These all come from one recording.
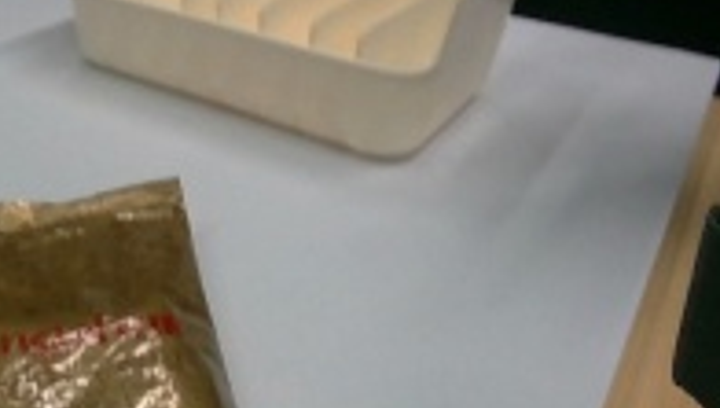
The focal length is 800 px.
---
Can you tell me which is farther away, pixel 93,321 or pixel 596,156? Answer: pixel 596,156
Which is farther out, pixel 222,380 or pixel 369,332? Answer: pixel 369,332
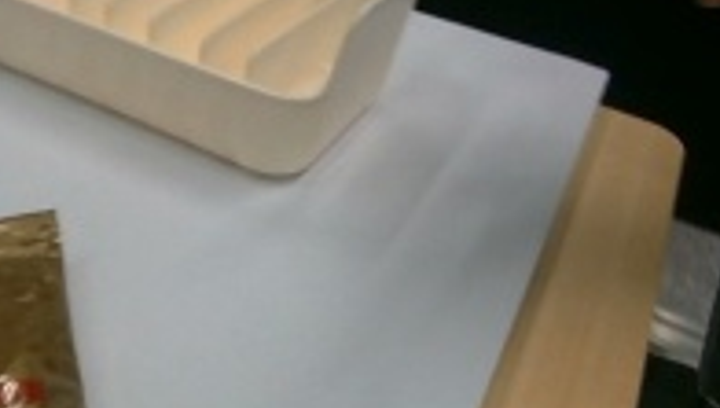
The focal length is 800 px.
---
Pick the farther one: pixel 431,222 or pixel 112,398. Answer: pixel 431,222
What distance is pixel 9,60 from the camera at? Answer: 40.6 cm
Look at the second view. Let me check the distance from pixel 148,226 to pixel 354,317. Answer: 9.7 cm
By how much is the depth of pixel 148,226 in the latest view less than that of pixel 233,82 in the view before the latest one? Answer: 6.5 cm
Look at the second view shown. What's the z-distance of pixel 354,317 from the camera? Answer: 32.1 cm
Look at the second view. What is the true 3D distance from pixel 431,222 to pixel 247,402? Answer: 14.5 cm
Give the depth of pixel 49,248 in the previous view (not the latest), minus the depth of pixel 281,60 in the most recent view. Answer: -11.5 cm
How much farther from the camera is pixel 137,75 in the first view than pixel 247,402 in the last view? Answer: 15.8 cm
